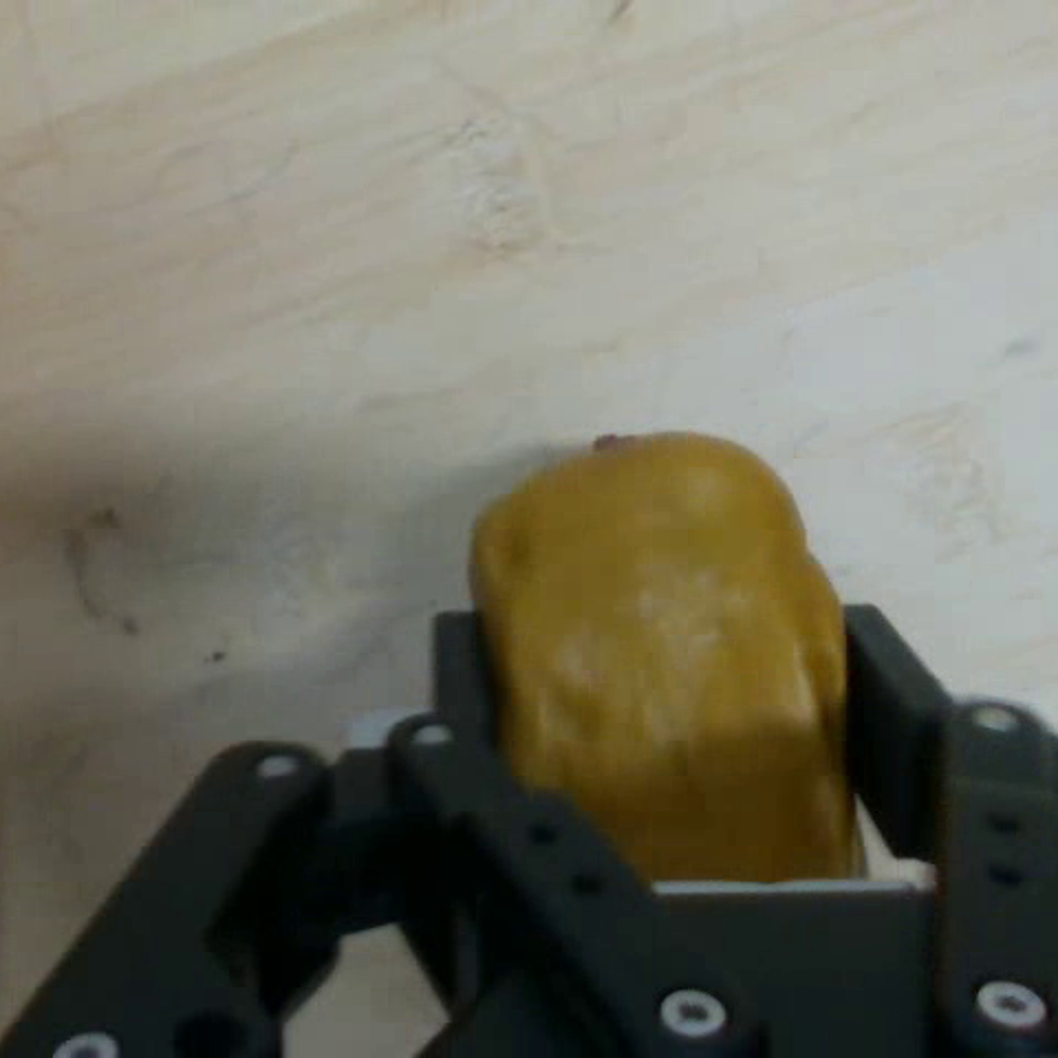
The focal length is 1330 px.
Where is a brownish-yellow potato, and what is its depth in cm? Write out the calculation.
Position in the image: (657, 605)
Opposite edges: (499, 675), (842, 648)
Apparent size = √((842 - 499)² + (675 - 648)²) = 344 px
Real size ≈ 4.3 cm
Depth = focal length · real size / apparent size = 1330 · 4.3 / 344 = 16.6 cm
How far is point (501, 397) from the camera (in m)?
0.207
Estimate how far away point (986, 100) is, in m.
0.206
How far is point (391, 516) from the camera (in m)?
0.207
